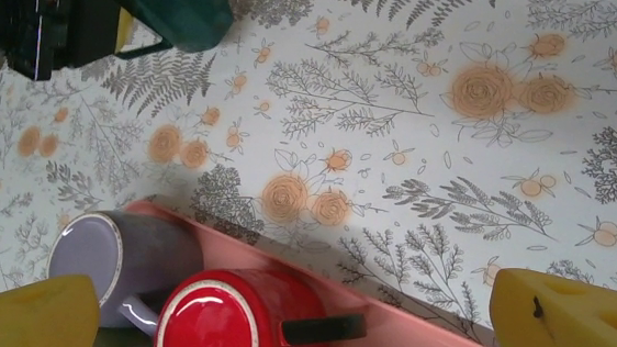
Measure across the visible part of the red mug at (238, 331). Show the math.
Physical span ~ 12.6 cm
Opposite edges: (157, 331), (365, 331)
Apparent span = 365 - 157 = 208 px
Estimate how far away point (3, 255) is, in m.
0.470
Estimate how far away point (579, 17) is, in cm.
30.6
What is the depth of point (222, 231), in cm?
36.6
